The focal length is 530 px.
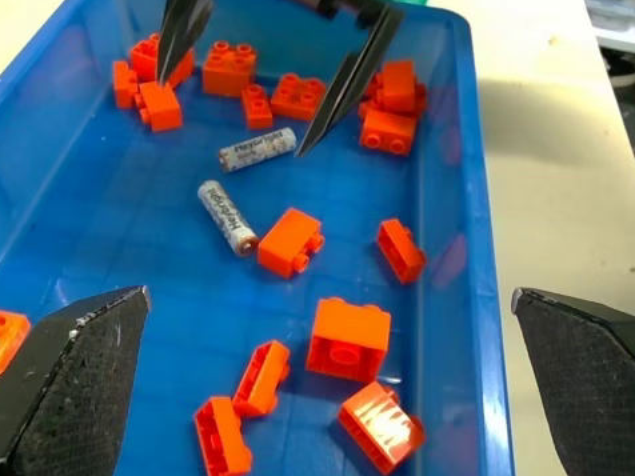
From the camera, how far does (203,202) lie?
0.282 metres

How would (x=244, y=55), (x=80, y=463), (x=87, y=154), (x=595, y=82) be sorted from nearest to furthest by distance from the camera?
(x=80, y=463) → (x=87, y=154) → (x=244, y=55) → (x=595, y=82)

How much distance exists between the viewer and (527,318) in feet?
0.309

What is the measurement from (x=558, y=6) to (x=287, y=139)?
0.374m

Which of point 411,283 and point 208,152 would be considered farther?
point 208,152

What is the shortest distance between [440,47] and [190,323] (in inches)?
9.15

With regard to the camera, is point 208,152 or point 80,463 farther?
point 208,152

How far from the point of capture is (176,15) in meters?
0.248

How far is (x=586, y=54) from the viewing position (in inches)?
18.93

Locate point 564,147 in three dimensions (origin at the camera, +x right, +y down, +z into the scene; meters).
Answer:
(0.172, -0.063, 0.381)

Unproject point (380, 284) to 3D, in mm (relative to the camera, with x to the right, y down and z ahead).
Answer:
(31, 24, 266)

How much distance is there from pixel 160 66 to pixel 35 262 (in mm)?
116

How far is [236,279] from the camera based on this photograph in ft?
0.854

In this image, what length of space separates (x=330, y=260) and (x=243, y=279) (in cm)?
4.6

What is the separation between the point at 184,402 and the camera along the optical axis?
0.217 m

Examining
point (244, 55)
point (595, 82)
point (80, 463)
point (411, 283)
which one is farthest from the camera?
point (595, 82)

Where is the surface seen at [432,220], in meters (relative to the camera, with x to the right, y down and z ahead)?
(0.058, -0.008, 0.270)

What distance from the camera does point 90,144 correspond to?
0.311m

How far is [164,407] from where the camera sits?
21.5cm

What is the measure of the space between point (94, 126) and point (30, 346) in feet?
0.937

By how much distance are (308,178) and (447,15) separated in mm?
138

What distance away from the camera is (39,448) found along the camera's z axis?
58mm

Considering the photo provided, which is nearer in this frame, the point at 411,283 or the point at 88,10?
the point at 411,283
